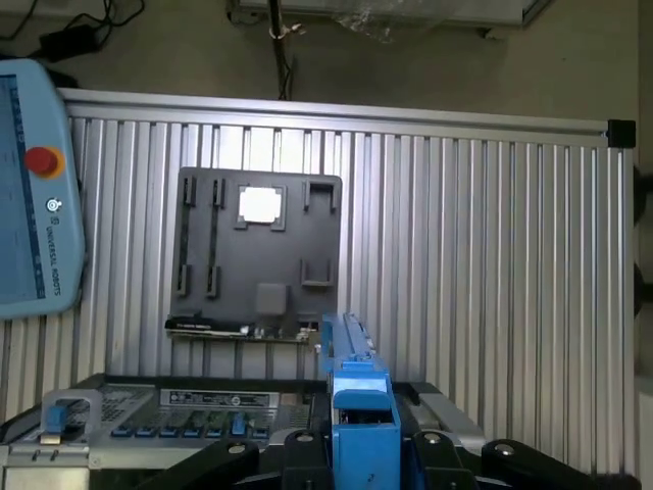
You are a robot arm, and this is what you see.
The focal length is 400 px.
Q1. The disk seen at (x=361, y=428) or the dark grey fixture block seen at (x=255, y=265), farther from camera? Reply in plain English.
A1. Of the pair the disk seen at (x=361, y=428) and the dark grey fixture block seen at (x=255, y=265), the one farther out is the dark grey fixture block.

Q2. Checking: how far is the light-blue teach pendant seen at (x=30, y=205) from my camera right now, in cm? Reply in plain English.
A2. From the viewpoint of this photo, the light-blue teach pendant seen at (x=30, y=205) is 45.8 cm away.

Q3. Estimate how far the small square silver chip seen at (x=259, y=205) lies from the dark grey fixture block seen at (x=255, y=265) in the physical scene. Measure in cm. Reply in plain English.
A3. The Euclidean distance from the dark grey fixture block seen at (x=255, y=265) to the small square silver chip seen at (x=259, y=205) measures 7.5 cm.

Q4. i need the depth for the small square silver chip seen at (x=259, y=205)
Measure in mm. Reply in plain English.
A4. The camera is separated from the small square silver chip seen at (x=259, y=205) by 494 mm.

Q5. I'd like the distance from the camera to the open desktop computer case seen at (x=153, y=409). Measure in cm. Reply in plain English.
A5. The depth of the open desktop computer case seen at (x=153, y=409) is 43.3 cm.

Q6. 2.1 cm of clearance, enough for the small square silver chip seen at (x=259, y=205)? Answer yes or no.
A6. No.

